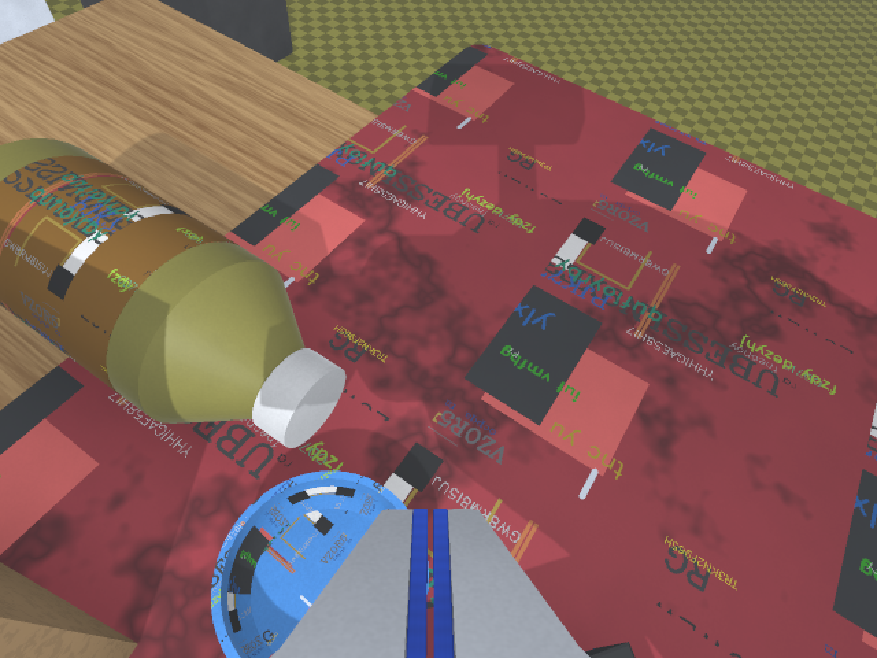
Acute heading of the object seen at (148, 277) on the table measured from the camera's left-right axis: 33 deg
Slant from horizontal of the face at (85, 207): 4 deg
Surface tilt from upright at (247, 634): 28 deg
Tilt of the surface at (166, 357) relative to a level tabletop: 52 deg
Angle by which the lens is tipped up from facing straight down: 34 deg
